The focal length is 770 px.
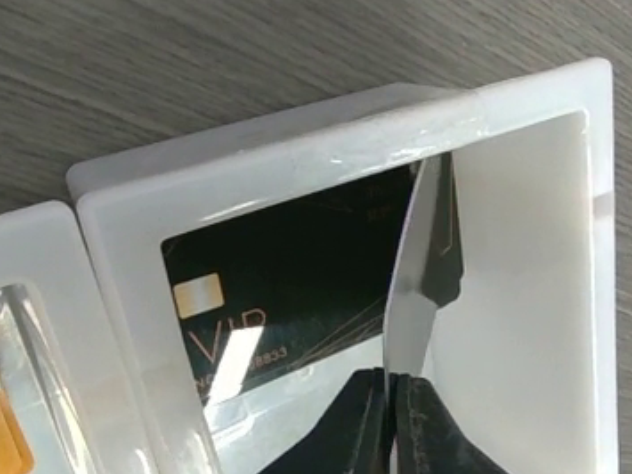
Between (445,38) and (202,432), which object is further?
(445,38)

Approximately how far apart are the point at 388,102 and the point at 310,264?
60 millimetres

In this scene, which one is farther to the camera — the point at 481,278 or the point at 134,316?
the point at 481,278

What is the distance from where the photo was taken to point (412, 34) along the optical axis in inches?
9.32

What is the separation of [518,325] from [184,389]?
10.8 centimetres

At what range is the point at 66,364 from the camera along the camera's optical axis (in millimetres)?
131

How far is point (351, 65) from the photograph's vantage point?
230 mm

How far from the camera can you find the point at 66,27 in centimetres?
19.4

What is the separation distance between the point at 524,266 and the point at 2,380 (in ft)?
0.42

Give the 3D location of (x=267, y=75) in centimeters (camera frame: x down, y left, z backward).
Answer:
(-4.4, 1.2, -22.0)

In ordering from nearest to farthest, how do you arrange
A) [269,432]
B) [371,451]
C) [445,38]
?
1. [371,451]
2. [269,432]
3. [445,38]

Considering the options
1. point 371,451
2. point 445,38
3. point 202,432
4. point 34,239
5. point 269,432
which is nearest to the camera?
point 371,451

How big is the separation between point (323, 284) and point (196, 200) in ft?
0.24

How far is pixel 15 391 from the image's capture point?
6.79 inches

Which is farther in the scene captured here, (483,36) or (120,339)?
(483,36)

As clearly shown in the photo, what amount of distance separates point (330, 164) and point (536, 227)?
0.07 metres

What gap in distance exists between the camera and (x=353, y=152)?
147 millimetres

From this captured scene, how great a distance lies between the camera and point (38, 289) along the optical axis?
0.13 meters

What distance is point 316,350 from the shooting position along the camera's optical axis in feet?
0.69

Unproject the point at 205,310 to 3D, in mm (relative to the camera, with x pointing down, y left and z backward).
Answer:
(18, 26, -187)

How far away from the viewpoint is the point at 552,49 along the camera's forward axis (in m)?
0.26

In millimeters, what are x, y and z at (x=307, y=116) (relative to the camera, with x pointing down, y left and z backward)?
(-34, 2, -222)

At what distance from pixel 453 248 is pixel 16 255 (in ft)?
0.42
